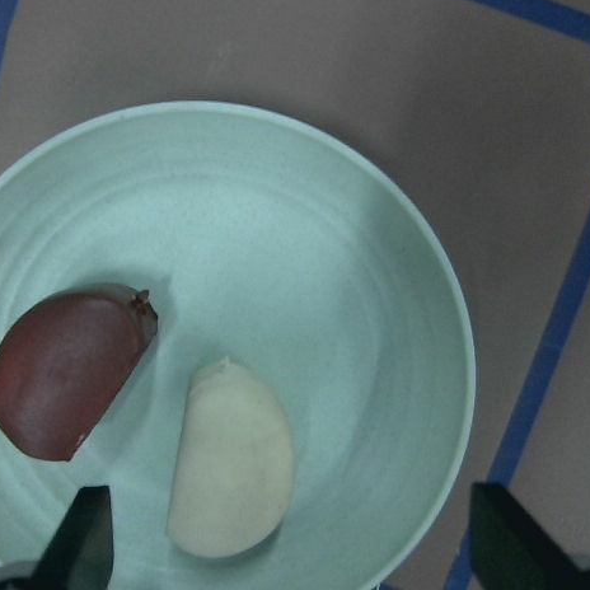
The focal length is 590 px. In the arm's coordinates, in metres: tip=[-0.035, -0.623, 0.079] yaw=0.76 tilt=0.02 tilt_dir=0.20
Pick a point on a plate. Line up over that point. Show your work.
Plate: at (284, 258)
Spot straight below the gripper: (276, 444)
Offset right in the picture ≈ 0.006 m
Offset up in the picture ≈ 0.060 m
Picture right, in the arm's axes = (cos(yaw), sin(yaw)) = (cos(0.76), sin(0.76)) = (0.725, 0.689)
Picture up, in the arm's axes = (-sin(yaw), cos(yaw)) = (-0.689, 0.725)
Move = offset right × picture right + offset up × picture up = 0.006 × (0.725, 0.689) + 0.060 × (-0.689, 0.725) = (-0.037, 0.048) m
Goal = tip + move = (-0.035, -0.623) + (-0.037, 0.048) = (-0.072, -0.575) m
Distance to move = √((-0.037)² + 0.048²) = 0.061 m
Lined up to begin with (within 0.02 m)? 0.061 ≥ 0.02, so no
